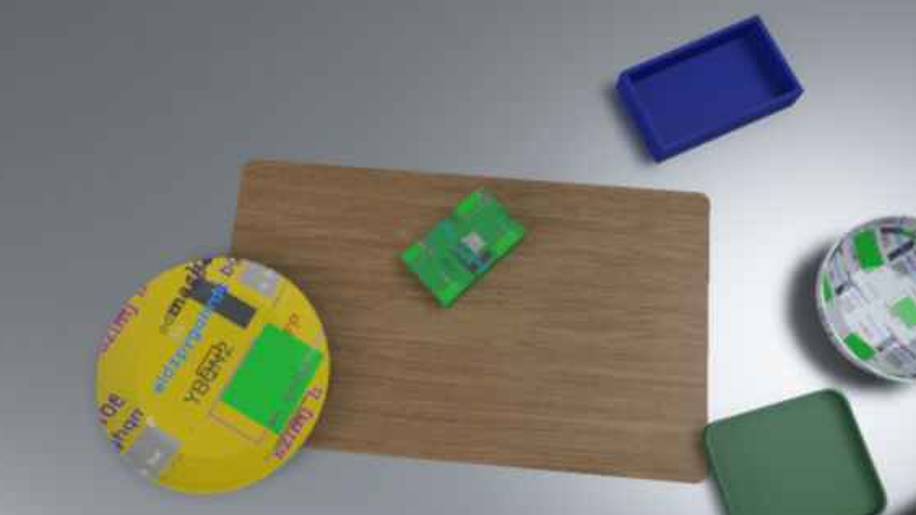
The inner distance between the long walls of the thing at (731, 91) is 76 mm.
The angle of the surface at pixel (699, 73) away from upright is 90°.
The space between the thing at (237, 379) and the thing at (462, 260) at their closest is 90 mm.
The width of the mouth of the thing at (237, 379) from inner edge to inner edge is 201 mm.
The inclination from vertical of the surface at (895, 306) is 90°.
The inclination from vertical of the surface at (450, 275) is 90°.
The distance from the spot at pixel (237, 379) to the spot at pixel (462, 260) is 223 mm.
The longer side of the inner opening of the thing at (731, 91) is 133 mm.
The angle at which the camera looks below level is 76°.
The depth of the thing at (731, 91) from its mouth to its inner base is 29 mm.
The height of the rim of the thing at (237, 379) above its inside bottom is 11 mm.
